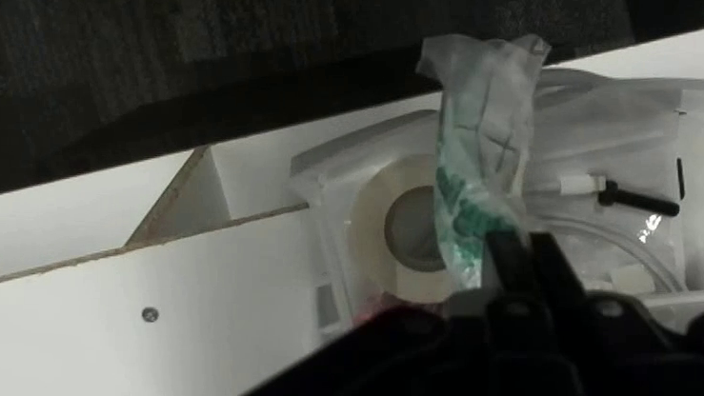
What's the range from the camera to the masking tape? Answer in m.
Close to 0.252m.
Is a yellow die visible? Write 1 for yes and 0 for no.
0
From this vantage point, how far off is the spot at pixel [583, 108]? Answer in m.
Close to 0.243m.
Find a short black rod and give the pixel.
[642, 200]
